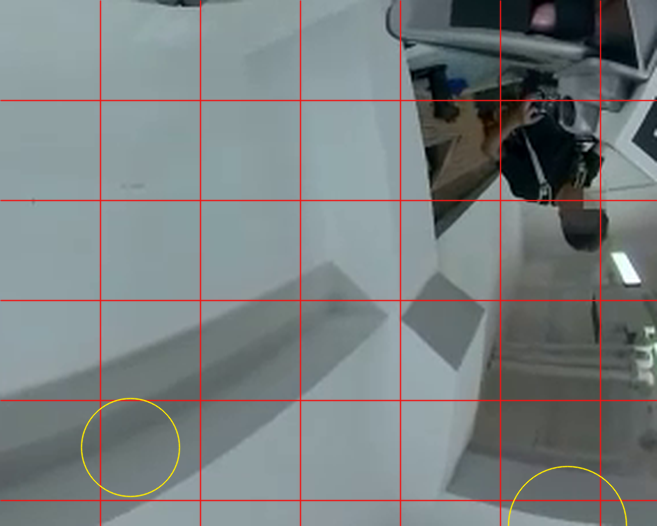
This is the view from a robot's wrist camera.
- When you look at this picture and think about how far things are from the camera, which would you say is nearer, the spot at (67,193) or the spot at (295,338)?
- the spot at (67,193)
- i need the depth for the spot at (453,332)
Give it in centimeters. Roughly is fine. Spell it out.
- one hundred eight centimetres
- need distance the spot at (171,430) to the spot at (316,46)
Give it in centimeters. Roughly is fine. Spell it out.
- ninety-six centimetres
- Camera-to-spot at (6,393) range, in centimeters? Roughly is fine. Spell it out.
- thirty-five centimetres
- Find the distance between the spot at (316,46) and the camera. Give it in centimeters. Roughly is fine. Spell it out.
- eighty-six centimetres
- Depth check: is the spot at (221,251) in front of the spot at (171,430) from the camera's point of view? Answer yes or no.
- no
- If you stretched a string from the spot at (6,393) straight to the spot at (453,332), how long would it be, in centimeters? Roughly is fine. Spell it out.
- one hundred seven centimetres
